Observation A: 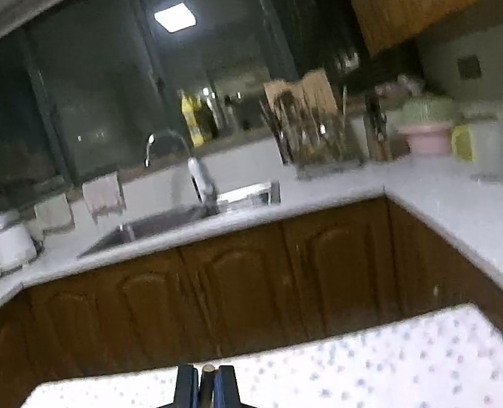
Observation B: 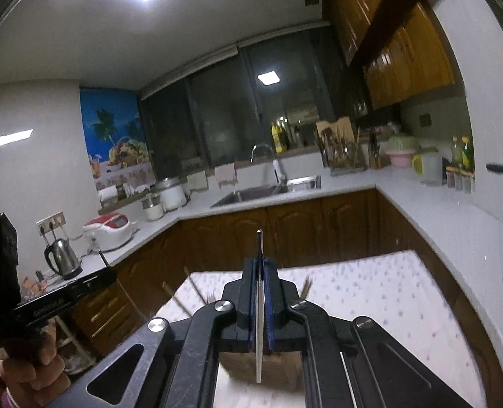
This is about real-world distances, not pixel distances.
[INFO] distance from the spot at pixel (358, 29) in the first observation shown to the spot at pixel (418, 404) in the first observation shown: 1.8 m
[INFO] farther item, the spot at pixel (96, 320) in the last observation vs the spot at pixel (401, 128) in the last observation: the spot at pixel (401, 128) in the last observation
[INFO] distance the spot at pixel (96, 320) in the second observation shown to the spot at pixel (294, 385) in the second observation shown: 1.1 m
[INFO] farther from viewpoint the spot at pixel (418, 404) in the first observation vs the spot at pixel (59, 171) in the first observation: the spot at pixel (59, 171) in the first observation
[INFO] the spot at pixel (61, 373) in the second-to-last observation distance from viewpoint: 1.4 m
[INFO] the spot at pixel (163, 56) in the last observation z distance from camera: 1.6 m
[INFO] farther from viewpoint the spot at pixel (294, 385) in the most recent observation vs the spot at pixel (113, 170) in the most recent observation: the spot at pixel (113, 170) in the most recent observation
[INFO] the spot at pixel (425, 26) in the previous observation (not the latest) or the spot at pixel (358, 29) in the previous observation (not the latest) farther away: the spot at pixel (358, 29) in the previous observation (not the latest)
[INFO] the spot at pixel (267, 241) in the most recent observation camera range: 1.4 m
